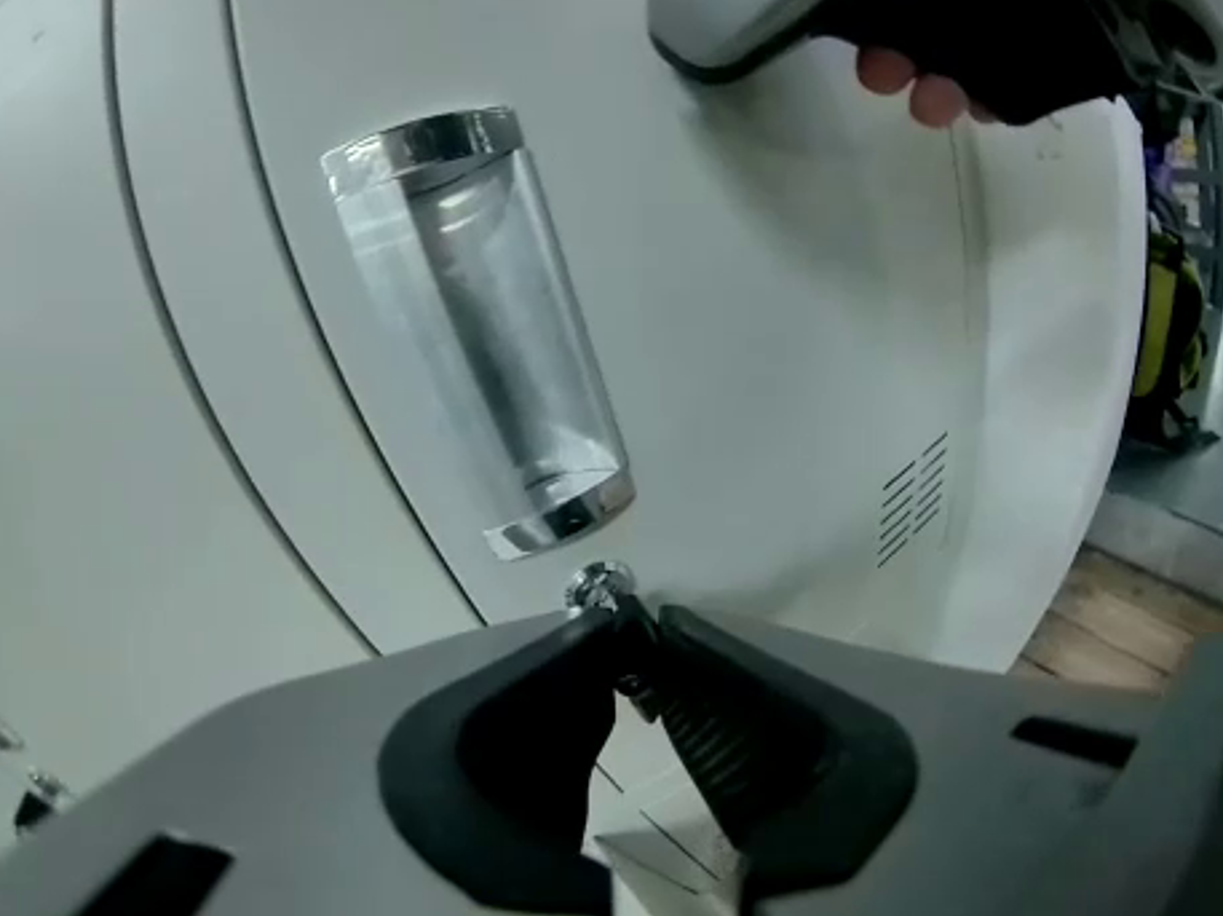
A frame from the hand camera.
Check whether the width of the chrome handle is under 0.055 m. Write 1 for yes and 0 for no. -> 1
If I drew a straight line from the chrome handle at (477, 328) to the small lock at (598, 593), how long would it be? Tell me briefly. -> roughly 0.092 m
